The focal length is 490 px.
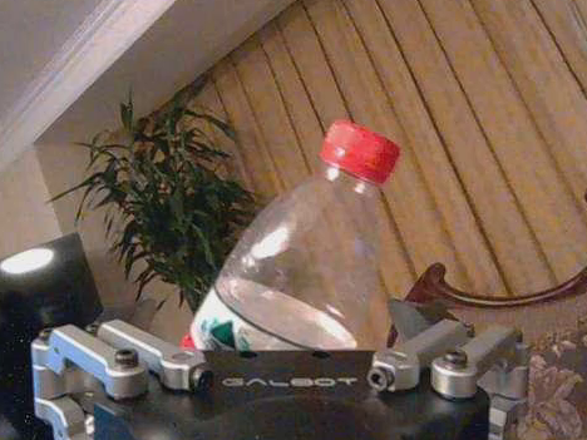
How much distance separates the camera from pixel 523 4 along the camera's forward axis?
78.58 inches

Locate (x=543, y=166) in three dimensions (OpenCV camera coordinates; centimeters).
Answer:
(101.3, -22.3, 207.3)

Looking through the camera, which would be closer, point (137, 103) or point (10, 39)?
point (10, 39)

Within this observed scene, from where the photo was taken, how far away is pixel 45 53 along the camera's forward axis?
2.337 metres

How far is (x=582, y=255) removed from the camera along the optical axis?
2066 millimetres

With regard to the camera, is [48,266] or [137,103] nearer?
[48,266]

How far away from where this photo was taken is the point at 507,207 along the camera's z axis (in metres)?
2.171

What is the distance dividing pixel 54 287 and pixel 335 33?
74.24 inches

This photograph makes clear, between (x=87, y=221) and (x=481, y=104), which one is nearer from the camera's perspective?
(x=481, y=104)

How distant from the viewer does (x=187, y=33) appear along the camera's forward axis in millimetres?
2288

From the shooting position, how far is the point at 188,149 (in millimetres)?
2424

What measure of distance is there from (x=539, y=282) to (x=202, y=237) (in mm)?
1436

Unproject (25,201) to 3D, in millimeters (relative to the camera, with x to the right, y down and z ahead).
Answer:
(-1623, -112, 2829)

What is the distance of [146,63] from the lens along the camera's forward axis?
2.386m

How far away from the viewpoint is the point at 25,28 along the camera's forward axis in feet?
6.844

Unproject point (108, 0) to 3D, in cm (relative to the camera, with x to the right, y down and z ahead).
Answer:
(-84.8, -101.0, 212.9)

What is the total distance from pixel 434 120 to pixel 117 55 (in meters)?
1.501

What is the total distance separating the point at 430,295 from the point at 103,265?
69.35 inches

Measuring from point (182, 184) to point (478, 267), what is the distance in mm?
1374

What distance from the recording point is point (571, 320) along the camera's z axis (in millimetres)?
1539

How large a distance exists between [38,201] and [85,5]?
3.989 ft
